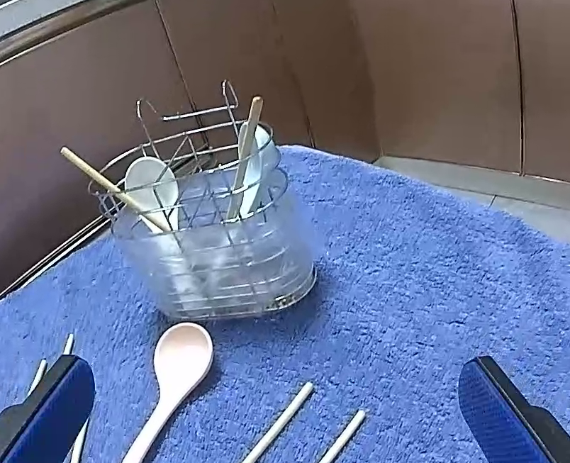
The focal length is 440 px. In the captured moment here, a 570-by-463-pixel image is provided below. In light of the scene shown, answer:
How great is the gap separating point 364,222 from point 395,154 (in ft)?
3.04

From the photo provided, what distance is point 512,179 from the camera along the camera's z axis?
3.448ft

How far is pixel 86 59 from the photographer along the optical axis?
0.58 metres

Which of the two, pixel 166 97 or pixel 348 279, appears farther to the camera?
pixel 166 97

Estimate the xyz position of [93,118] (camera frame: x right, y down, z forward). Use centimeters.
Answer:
(-29.4, -17.6, 61.1)

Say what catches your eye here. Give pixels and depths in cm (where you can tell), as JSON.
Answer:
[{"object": "wire utensil holder", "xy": [219, 239]}, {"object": "pink spoon", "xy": [163, 409], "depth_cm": 27.1}, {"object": "blue towel", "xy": [426, 309], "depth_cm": 30.0}]

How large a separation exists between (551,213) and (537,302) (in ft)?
2.94

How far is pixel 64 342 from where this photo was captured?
0.36 metres

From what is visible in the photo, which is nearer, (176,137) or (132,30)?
(132,30)

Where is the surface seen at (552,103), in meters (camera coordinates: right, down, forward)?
(0.632, -0.303, 0.855)

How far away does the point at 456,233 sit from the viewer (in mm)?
353

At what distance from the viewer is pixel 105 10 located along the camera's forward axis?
1.901ft

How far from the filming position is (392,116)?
1.19 m

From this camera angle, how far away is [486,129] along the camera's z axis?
102.1 cm

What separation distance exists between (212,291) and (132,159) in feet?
1.44

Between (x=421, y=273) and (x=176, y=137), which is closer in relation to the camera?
(x=421, y=273)

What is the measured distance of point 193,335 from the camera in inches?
11.98

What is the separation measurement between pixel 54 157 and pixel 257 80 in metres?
0.45
